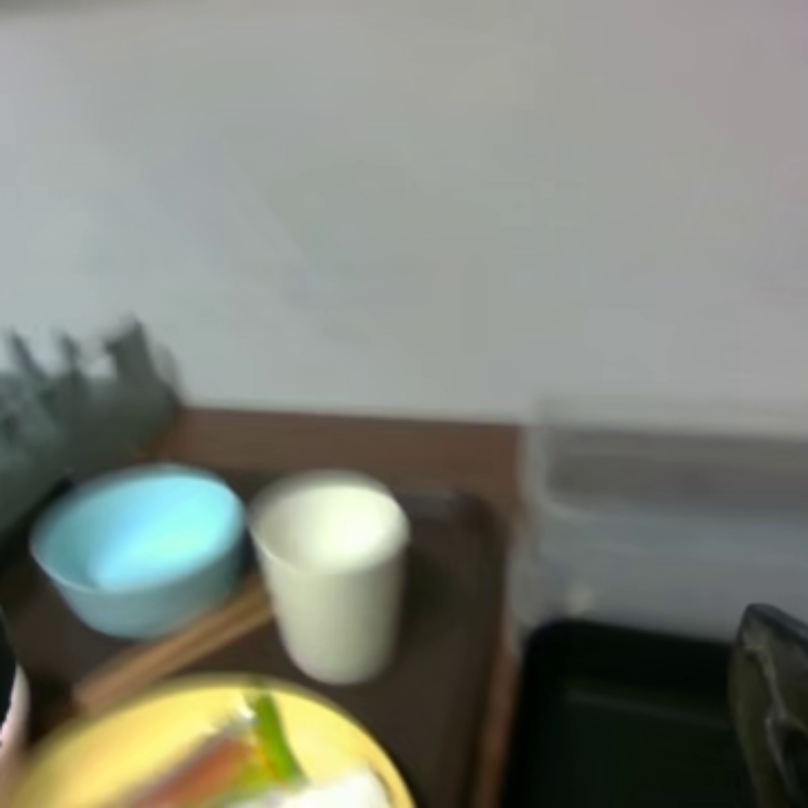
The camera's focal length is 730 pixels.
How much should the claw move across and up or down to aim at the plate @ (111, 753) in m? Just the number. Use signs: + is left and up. [0.119, -0.221]
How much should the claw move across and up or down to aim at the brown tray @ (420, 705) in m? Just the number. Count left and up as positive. [-0.028, -0.219]
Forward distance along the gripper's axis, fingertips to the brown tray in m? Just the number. 0.196
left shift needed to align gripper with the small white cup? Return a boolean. True
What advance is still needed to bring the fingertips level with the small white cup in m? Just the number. 0.263
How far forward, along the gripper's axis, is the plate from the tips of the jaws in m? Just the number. 0.168
